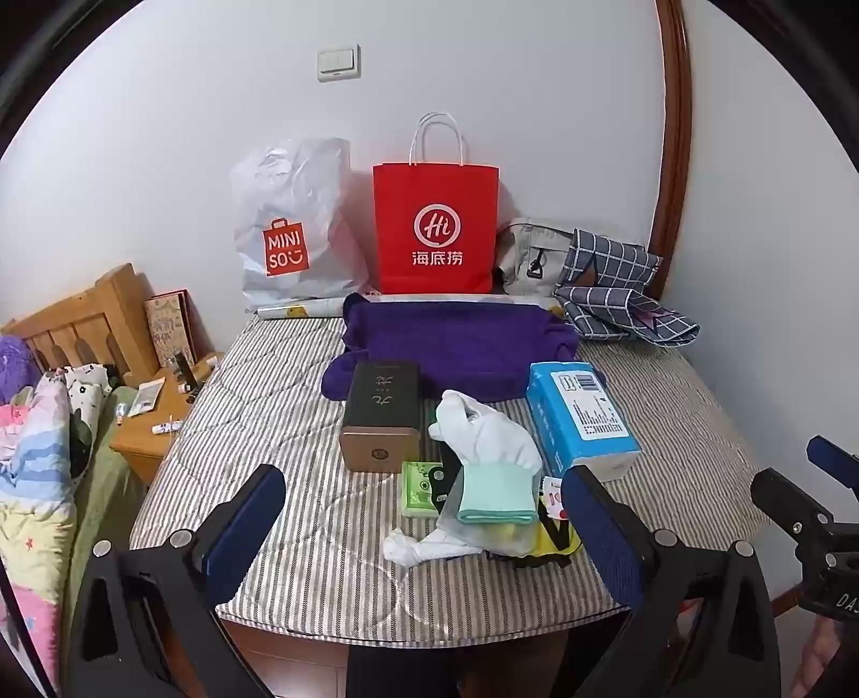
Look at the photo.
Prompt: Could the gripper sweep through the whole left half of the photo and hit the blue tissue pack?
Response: No.

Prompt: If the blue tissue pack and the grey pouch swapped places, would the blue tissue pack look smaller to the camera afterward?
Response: Yes.

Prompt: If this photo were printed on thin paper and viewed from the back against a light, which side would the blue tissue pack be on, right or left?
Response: Left.

